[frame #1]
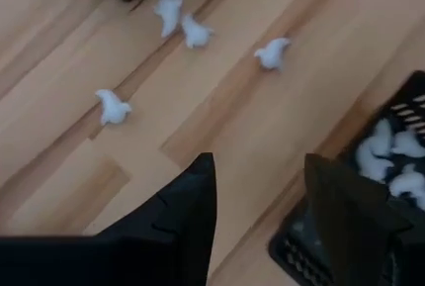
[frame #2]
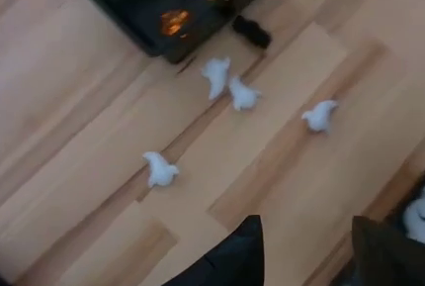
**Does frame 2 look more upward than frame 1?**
yes

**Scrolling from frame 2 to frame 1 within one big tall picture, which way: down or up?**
down

